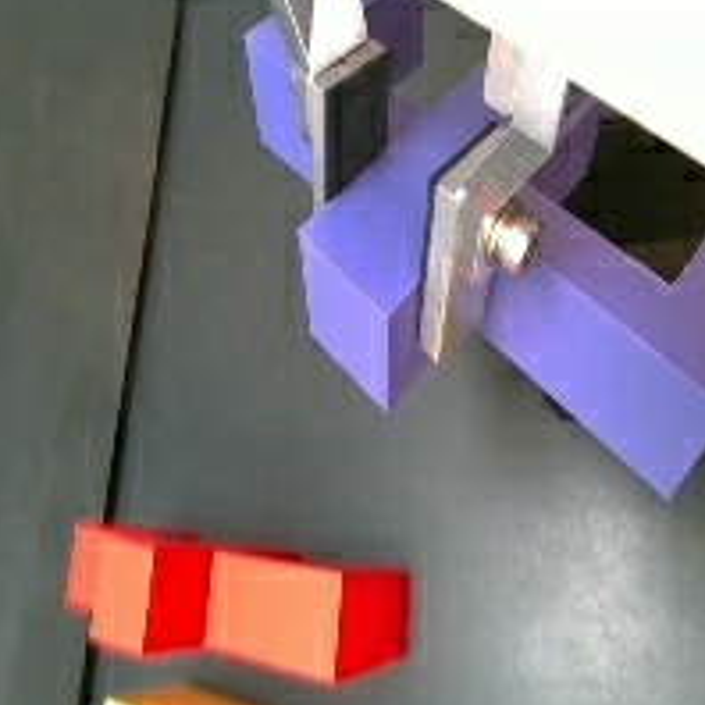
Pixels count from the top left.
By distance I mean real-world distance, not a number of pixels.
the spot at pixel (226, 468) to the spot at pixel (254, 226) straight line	11 cm
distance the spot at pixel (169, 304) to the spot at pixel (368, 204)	26 cm
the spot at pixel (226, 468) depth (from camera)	33 cm
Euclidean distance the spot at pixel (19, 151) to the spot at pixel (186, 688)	27 cm
